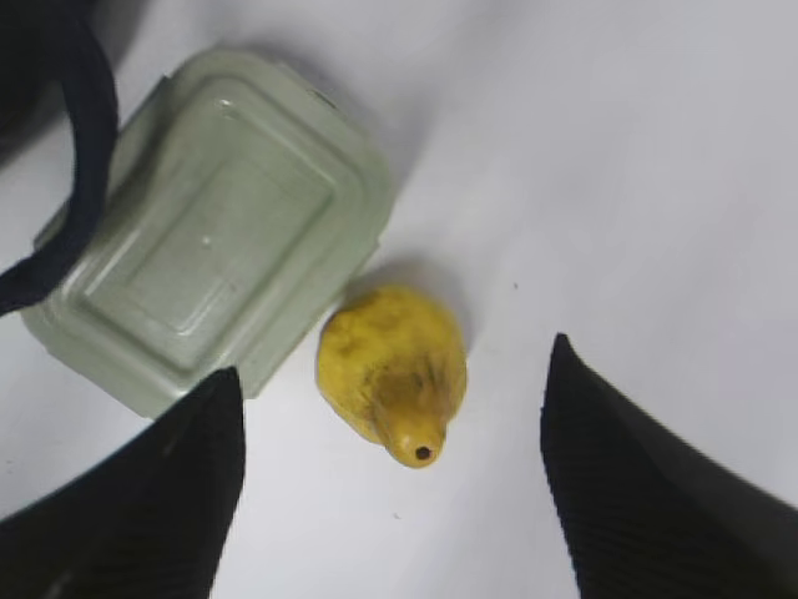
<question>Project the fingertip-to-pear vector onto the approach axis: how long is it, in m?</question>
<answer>0.107 metres</answer>
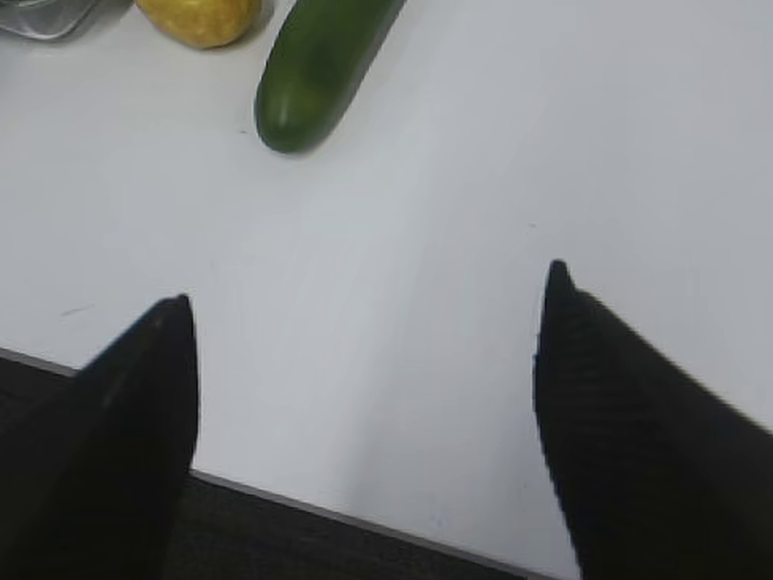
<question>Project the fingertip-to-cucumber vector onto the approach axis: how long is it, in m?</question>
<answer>0.306 metres</answer>
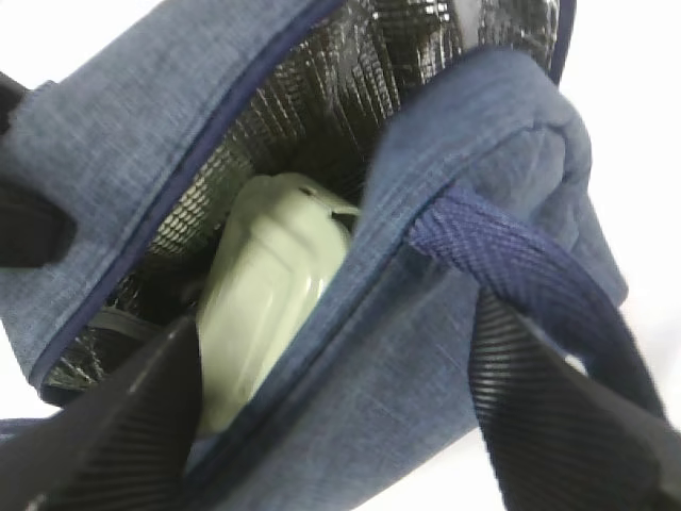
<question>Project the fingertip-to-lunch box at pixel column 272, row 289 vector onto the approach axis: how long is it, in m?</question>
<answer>0.068 metres</answer>
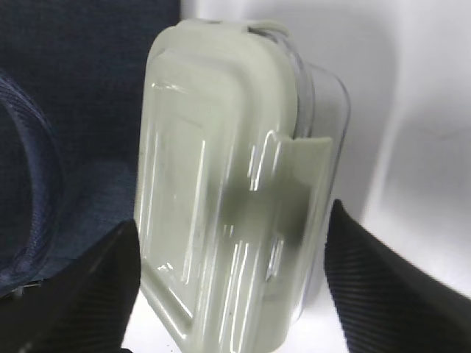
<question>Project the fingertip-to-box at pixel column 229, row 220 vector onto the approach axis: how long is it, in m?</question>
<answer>0.008 metres</answer>
